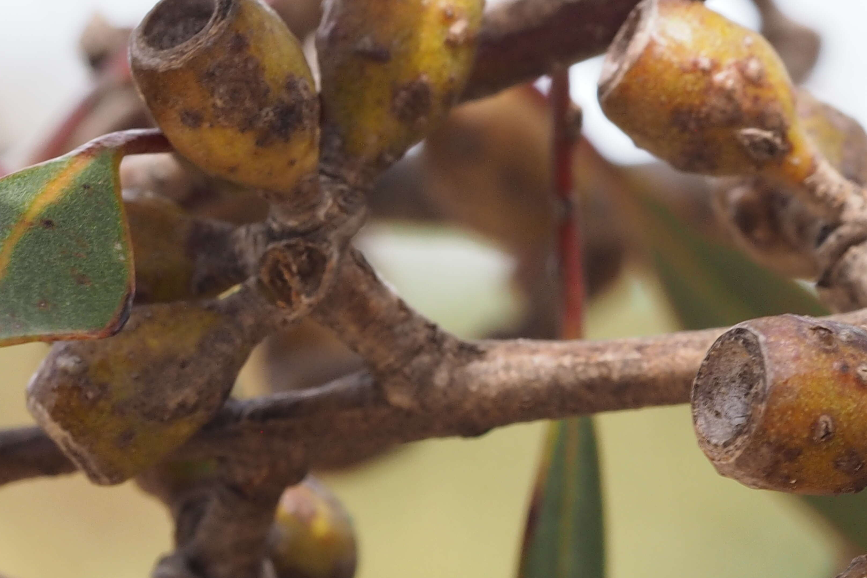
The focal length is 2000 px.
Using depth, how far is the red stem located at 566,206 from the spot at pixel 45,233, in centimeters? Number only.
4.0
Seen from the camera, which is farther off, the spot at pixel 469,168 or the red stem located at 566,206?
spot at pixel 469,168
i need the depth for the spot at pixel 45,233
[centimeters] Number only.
7.8
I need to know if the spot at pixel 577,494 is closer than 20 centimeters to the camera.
yes
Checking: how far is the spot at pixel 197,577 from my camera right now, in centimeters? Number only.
9.3
